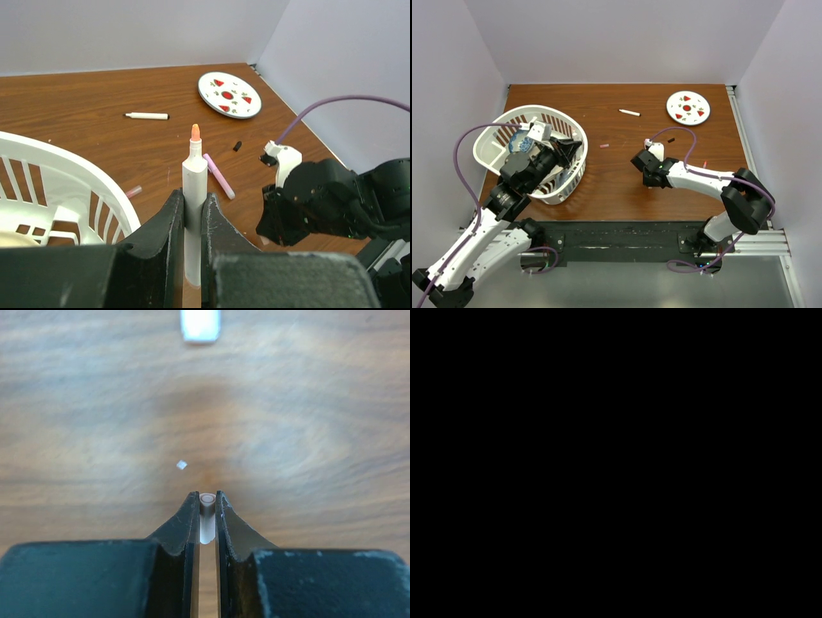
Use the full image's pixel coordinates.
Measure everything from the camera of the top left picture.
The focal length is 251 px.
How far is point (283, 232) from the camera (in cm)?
38.3
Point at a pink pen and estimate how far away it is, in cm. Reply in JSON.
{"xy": [218, 174], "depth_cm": 54.6}
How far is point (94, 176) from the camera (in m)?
0.298
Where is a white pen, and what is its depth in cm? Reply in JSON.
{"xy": [194, 176], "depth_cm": 12.2}
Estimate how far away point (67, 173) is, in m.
0.316
